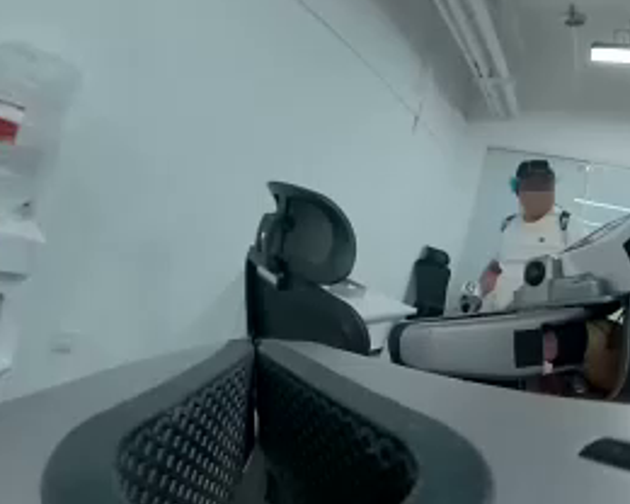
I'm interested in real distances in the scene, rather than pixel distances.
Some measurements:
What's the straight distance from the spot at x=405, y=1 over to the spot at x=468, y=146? Around 2135 mm.
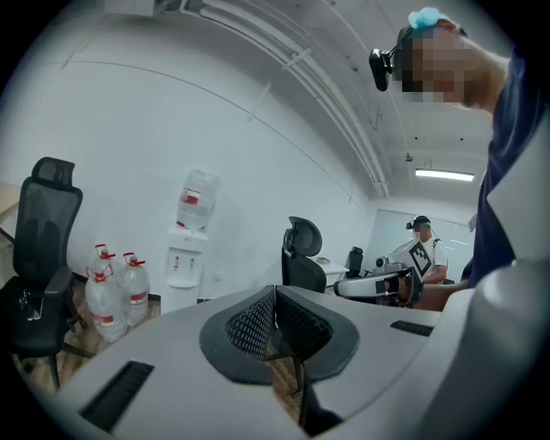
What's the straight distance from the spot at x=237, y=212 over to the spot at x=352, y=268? Around 3311 mm.
